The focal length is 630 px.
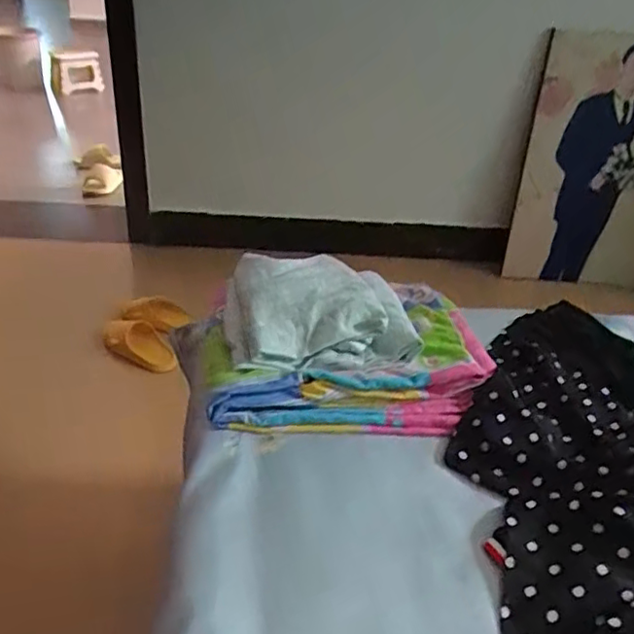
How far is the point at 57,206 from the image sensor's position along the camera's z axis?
2.220 meters

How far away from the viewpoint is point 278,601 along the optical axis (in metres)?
0.531

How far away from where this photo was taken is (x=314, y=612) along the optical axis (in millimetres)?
523

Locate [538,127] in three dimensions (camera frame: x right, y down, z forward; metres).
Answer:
(0.664, -0.568, 1.886)

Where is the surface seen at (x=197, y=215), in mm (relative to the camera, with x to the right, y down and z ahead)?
(-382, -326, 2017)

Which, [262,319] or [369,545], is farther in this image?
[262,319]

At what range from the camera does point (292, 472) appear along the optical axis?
2.067 feet

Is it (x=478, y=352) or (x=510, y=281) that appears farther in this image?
(x=510, y=281)

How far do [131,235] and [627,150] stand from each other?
5.419ft

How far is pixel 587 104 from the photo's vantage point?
6.066 ft

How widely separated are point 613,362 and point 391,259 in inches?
55.96

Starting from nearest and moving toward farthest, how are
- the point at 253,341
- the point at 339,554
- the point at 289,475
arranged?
1. the point at 339,554
2. the point at 289,475
3. the point at 253,341

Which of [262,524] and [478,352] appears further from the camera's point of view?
[478,352]

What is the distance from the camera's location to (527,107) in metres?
1.835

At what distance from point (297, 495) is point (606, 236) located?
5.822 feet

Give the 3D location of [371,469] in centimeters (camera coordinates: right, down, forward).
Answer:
(5.5, 15.3, 63.2)

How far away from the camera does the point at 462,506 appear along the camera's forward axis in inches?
24.22

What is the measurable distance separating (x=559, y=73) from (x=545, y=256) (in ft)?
1.871

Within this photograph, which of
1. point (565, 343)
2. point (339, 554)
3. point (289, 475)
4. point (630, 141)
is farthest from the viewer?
point (630, 141)

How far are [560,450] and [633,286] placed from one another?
5.322 feet

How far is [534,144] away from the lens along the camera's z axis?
6.303ft

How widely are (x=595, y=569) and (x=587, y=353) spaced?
337 millimetres

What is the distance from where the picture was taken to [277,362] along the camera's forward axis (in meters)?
0.704
